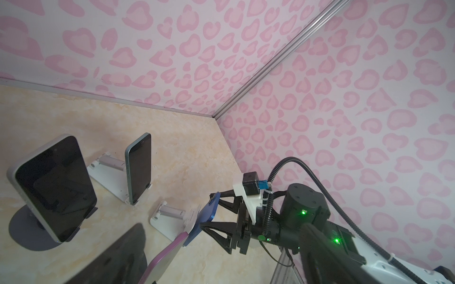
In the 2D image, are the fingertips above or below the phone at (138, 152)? below
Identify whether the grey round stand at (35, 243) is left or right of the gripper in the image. left
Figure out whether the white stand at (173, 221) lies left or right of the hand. left
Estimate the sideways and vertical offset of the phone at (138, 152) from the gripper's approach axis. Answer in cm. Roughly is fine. left: 16 cm / down: 7 cm
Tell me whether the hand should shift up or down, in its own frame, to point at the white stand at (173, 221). down
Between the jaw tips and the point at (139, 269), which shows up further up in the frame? the jaw tips
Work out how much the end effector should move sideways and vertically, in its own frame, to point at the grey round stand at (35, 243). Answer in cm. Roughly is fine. left: 29 cm / down: 16 cm
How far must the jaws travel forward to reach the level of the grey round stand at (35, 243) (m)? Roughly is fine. about 0.09 m
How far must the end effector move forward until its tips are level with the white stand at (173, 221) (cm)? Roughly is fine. about 22 cm
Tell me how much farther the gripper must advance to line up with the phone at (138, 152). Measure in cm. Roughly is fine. about 21 cm
